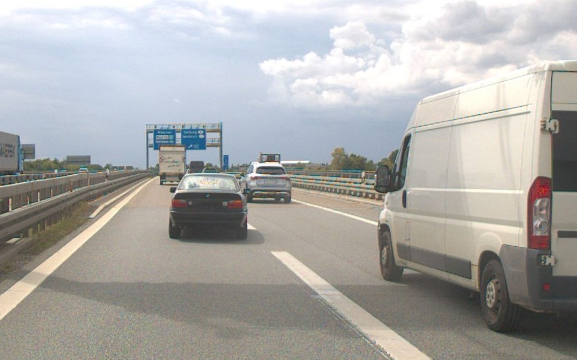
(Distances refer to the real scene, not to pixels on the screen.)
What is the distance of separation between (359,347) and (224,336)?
4.01 ft

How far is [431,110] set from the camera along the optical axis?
11438 mm

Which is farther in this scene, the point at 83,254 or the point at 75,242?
the point at 75,242

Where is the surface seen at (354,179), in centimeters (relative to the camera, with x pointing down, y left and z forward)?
(-6, -319, 4600)

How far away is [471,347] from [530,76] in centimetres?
243

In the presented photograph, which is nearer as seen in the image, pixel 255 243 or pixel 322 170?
pixel 255 243

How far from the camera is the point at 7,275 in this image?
1259cm

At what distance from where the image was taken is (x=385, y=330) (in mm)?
8918

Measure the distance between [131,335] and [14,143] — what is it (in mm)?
69407

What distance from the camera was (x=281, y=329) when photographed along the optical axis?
8.85 meters

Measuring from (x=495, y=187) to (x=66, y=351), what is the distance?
4.35 metres

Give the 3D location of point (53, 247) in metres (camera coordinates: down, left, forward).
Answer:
(1.22, 4.39, 16.98)

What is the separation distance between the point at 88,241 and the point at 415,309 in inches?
380

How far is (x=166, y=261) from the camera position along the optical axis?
1490 centimetres

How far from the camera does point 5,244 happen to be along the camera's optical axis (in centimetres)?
1558

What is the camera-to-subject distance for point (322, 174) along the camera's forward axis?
6143cm

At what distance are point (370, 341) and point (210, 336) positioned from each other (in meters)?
1.44

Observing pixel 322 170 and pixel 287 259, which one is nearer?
pixel 287 259

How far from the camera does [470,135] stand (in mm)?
9953

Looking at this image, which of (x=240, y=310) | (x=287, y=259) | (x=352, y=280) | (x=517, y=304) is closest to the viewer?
(x=517, y=304)

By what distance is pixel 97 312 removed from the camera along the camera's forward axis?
9601 mm

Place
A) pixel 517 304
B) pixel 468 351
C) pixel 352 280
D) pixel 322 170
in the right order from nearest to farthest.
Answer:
pixel 468 351, pixel 517 304, pixel 352 280, pixel 322 170

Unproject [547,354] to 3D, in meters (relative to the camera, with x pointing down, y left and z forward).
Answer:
(1.40, -2.17, 8.07)
